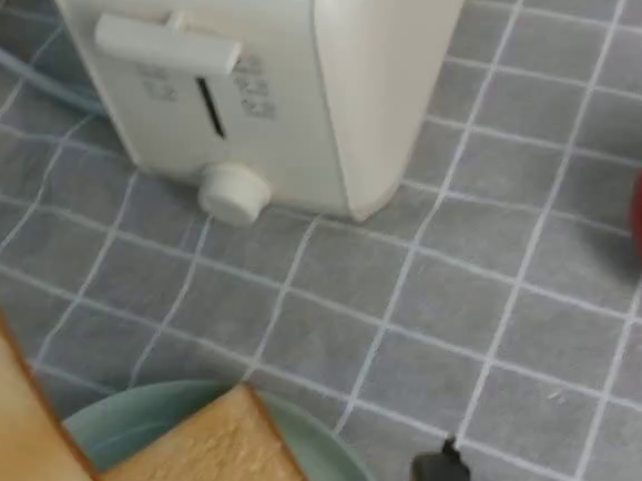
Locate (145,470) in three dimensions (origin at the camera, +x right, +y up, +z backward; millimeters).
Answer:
(-69, -91, -392)

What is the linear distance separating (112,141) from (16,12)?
0.13m

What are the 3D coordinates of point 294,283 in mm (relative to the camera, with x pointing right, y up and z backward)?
(-12, -20, -468)

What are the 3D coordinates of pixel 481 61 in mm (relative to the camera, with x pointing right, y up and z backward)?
(82, 91, -522)

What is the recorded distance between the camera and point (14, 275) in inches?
19.51

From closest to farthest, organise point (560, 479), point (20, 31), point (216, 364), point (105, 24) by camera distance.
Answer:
point (105, 24) → point (560, 479) → point (216, 364) → point (20, 31)

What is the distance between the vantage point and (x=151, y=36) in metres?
0.36

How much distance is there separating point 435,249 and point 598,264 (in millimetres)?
71

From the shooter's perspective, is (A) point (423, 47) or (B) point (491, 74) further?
(B) point (491, 74)

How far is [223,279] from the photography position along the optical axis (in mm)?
476

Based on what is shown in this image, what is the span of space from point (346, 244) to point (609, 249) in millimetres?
117

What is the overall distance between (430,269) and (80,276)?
171 mm

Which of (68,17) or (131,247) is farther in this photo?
(131,247)

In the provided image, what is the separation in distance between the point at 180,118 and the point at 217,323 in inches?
3.95

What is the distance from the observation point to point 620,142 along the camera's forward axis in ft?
1.58

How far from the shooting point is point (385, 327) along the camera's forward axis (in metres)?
0.45

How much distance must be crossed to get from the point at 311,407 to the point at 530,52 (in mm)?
216

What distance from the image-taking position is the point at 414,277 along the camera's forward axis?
1.511 feet

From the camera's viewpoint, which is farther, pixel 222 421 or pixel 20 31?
pixel 20 31

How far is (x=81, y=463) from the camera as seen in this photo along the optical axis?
0.31m

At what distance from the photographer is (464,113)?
507 mm

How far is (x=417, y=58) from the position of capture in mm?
434

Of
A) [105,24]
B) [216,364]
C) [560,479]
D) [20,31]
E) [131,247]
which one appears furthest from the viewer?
[20,31]
